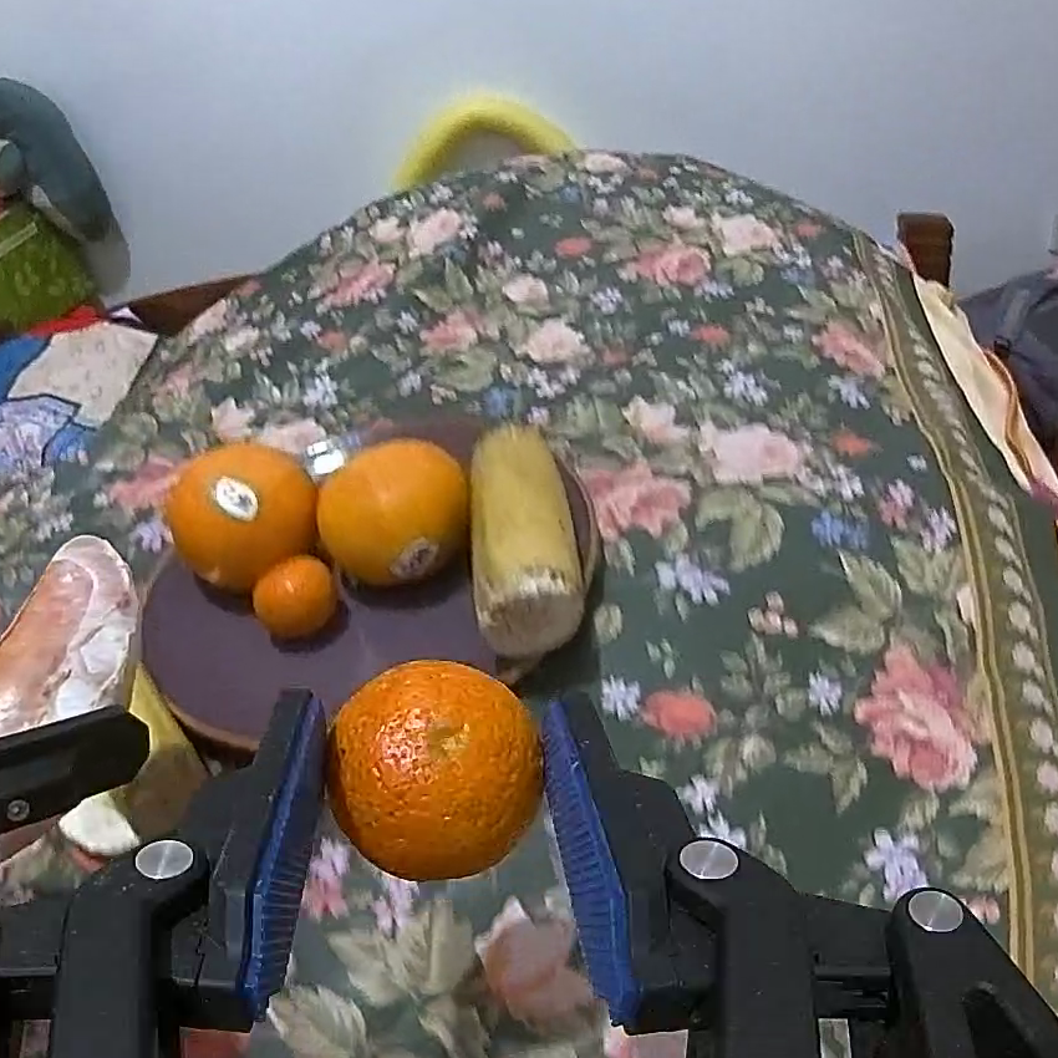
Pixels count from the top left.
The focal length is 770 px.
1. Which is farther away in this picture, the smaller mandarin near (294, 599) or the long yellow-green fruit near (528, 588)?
The smaller mandarin.
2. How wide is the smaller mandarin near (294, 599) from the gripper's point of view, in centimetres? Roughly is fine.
Around 3 cm.
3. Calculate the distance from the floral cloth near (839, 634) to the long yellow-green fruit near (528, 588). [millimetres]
Around 127 mm.
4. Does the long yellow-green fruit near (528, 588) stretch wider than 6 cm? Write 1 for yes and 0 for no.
0
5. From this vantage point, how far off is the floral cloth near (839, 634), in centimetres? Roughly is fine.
Around 26 cm.
